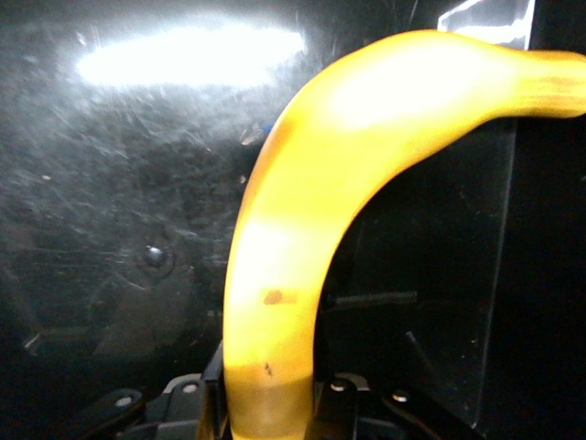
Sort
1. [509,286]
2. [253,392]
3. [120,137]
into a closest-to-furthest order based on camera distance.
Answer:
[253,392]
[120,137]
[509,286]

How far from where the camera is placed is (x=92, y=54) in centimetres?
12.7

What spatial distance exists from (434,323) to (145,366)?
0.139 meters

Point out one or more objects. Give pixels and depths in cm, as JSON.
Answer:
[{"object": "banana", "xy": [302, 229], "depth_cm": 10.0}, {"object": "glossy box floor", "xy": [128, 183], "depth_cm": 14.1}]

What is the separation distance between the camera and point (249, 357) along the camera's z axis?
0.111 metres

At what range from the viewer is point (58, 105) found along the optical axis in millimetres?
132

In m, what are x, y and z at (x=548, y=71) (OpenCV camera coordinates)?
(0.072, -0.043, 0.101)

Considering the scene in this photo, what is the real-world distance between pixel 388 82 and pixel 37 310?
17.1cm

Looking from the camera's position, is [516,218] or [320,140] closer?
[320,140]

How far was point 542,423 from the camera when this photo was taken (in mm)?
148

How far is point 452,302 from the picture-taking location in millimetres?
165

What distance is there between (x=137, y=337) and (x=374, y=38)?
0.528 ft

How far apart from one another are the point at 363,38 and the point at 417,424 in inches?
5.00

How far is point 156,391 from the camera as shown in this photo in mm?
172

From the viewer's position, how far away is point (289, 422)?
4.56 inches

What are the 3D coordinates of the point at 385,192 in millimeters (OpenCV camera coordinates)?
(38, -13, 149)

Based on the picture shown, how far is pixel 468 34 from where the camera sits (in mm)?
131

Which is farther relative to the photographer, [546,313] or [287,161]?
[546,313]
